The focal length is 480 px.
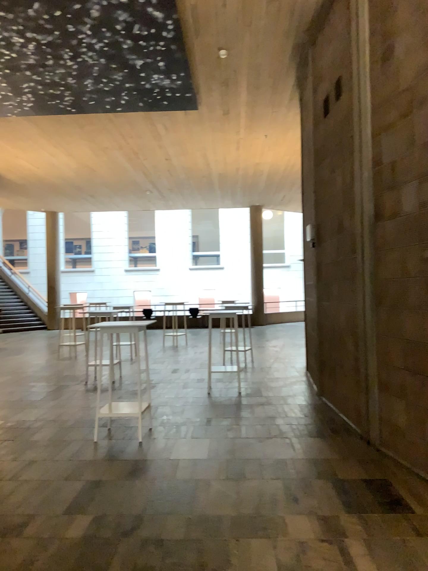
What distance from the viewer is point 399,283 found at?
3930 mm

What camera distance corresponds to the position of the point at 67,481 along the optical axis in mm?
3783

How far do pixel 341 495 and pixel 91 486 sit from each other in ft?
6.17

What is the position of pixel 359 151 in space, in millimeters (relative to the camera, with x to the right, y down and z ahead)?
(1392, -1277, 4617)

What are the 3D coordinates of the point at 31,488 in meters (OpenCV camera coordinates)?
(-1.41, 1.57, 3.67)

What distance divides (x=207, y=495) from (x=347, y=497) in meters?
1.01

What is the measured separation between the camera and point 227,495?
346 cm

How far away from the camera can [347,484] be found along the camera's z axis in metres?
3.65

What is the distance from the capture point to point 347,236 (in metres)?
4.96

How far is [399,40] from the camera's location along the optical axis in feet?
12.8

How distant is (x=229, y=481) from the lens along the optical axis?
3695 millimetres

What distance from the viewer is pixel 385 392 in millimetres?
4207

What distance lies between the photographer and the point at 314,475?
3820 millimetres

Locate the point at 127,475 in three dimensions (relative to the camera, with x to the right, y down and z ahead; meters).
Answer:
(-0.71, 1.55, 3.88)
